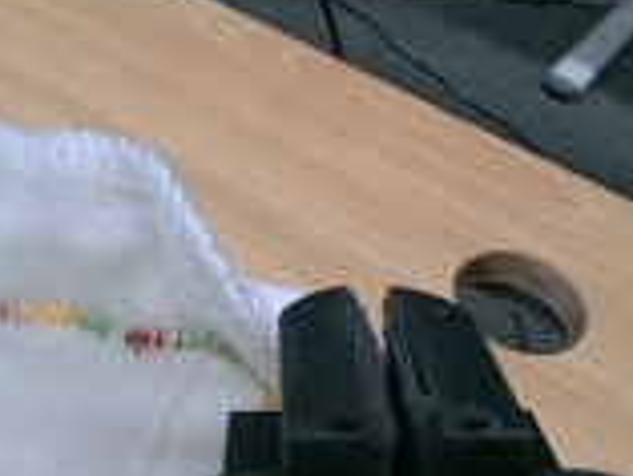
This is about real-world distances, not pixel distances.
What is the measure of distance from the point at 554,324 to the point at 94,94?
7.99 inches

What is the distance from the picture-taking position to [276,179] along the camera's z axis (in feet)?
1.122

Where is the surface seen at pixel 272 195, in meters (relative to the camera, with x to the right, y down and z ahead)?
(-0.017, -0.016, 0.335)

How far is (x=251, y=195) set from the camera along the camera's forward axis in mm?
333

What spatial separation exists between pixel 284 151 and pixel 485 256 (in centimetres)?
9.0

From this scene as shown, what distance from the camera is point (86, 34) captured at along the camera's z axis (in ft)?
1.272

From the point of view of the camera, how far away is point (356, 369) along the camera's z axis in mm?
88

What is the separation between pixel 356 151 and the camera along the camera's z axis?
1.190 ft

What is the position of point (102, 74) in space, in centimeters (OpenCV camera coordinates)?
(-9.0, -6.8, 37.0)

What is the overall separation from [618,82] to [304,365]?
1729mm

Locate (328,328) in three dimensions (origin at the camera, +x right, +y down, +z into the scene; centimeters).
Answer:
(0.1, 1.0, 9.7)

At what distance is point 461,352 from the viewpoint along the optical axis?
0.092 meters

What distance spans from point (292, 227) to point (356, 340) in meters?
0.230

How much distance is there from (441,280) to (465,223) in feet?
0.113

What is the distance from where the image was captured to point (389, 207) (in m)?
0.342

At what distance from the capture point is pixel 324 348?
9.2cm

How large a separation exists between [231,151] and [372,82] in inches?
3.33

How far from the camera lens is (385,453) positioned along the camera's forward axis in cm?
7.7
